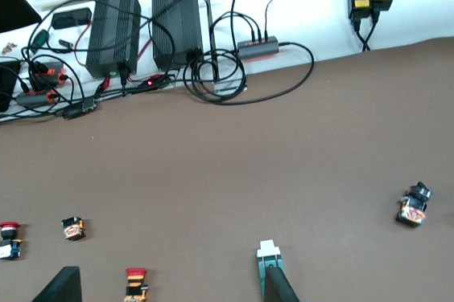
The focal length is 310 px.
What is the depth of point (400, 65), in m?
0.675
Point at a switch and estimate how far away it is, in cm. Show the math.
Location: (270, 258)
Endpoints: (257, 268), (283, 264)
Apparent span = √((283 − 257)² + (268 − 264)²) = 26 px
Actual span ≈ 4.4 cm
Depth = focal length × actual span / apparent span = 310 × 4.4 / 26 = 52.5 cm
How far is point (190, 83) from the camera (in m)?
0.763
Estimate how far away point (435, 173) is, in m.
0.578
